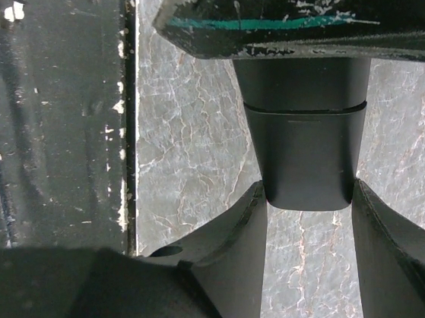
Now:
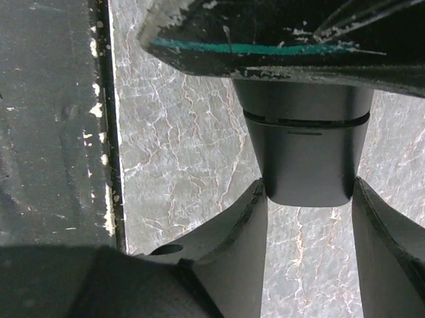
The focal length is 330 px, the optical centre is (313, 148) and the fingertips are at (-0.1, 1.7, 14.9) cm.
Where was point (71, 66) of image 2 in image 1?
[100, 65]
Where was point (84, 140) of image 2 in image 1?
[106, 134]
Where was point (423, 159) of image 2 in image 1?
[420, 167]
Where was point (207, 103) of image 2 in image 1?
[217, 104]
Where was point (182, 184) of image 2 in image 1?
[191, 181]
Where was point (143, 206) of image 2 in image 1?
[154, 203]
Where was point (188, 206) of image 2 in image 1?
[197, 204]
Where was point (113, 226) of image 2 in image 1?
[125, 222]
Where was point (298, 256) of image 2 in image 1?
[300, 262]
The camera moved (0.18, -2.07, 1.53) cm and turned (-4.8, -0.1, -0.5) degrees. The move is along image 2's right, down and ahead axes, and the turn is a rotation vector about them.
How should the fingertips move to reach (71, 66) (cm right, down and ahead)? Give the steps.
Match in image 1: (100, 65)
Lens distortion: small
With the camera's turn undone = (100, 65) rotated by (4.8, 0.1, 0.5) degrees = (96, 33)
Shift in y = 33 - 66 = -33 px
Pixels from centre = 33 - 148 = -115 px
Depth = (focal length · move down - pixels from centre · move ahead) / shift = (330 · (-2.07) - (-115) · 1.53) / (-33) = (-683.1 - (-175.95)) / (-33) = -507.15 / (-33) = 15.4 cm
Right of the camera ≈ -11.5 cm
Down from the camera ≈ -3.9 cm
Offset = (right, down, depth) - fingertips = (-11.5, -3.9, 15.4) - (-0.1, 1.7, 14.9) = (-11.4, -5.6, 0.5) cm
Would closing now pinch that exact spot? no
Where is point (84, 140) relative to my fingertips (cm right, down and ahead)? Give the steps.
Match in image 1: (106, 134)
Lens distortion: small
With the camera's turn undone = (106, 134) rotated by (4.8, 0.1, 0.5) degrees = (106, 104)
Shift in y = 104 - 140 = -36 px
Pixels from centre = 104 - 148 = -44 px
Depth = (focal length · move down - pixels from centre · move ahead) / shift = (330 · (-2.07) - (-44) · 1.53) / (-36) = (-683.1 - (-67.32)) / (-36) = -615.78 / (-36) = 17.1 cm
Right of the camera = (x - centre x) · depth / focal length = (84 - 313) · 17.1 / 330 = -11.9 cm
Down from the camera = (y - centre y) · depth / focal length = (140 - 148) · 17.1 / 330 = -0.4 cm
Offset = (right, down, depth) - fingertips = (-11.9, -0.4, 17.1) - (-0.1, 1.7, 14.9) = (-11.8, -2.1, 2.2) cm
Would closing now pinch that exact spot? no
